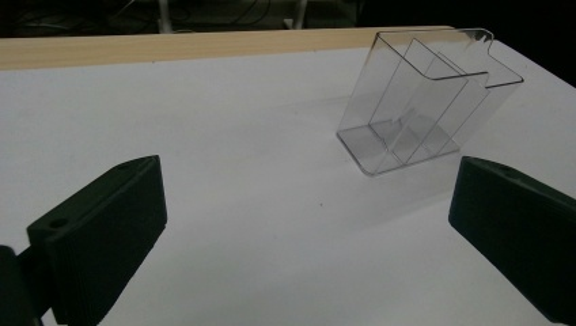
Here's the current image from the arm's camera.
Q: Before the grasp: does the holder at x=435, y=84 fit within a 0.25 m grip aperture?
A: yep
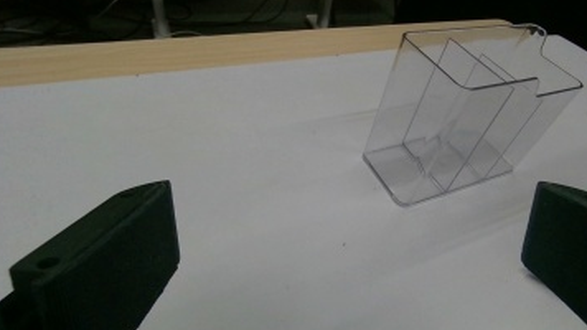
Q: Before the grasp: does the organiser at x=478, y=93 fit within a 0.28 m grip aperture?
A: yep
